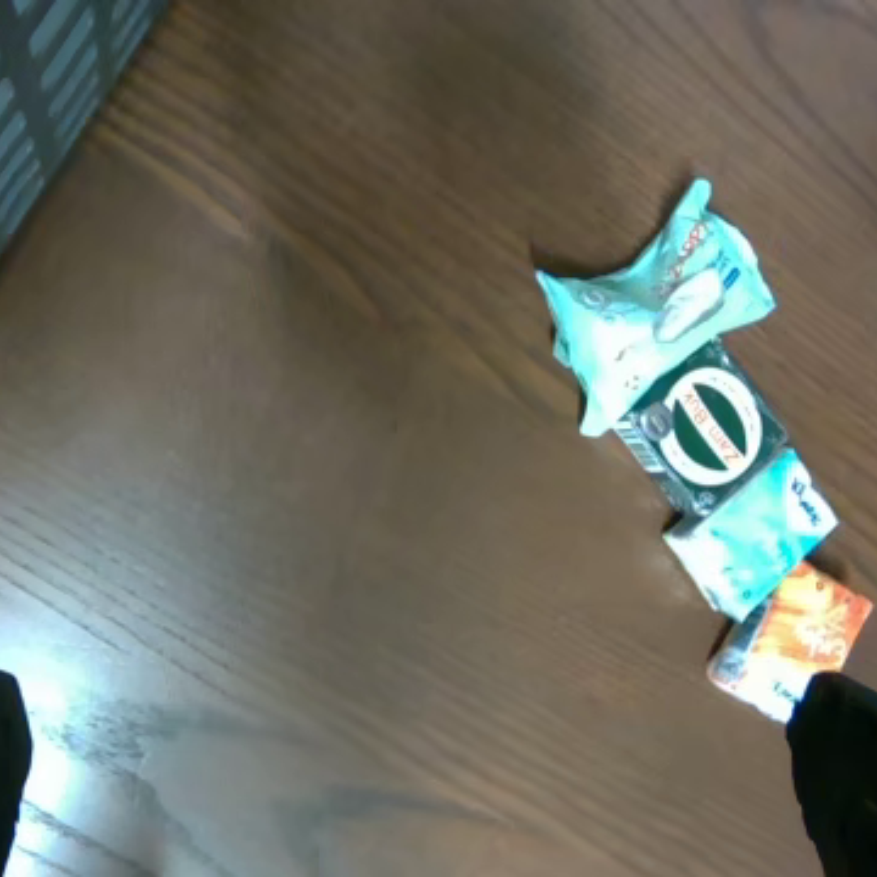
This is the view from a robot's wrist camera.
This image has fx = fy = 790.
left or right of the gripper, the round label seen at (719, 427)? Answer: right
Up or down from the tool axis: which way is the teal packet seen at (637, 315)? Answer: down
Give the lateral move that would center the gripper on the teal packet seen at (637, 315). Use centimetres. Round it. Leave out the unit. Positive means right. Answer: 10
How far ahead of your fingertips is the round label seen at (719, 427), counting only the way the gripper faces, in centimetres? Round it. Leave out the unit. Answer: 27
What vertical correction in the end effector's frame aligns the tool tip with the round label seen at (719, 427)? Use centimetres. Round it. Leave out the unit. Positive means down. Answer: 9
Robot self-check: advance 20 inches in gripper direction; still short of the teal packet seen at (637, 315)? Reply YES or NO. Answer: NO
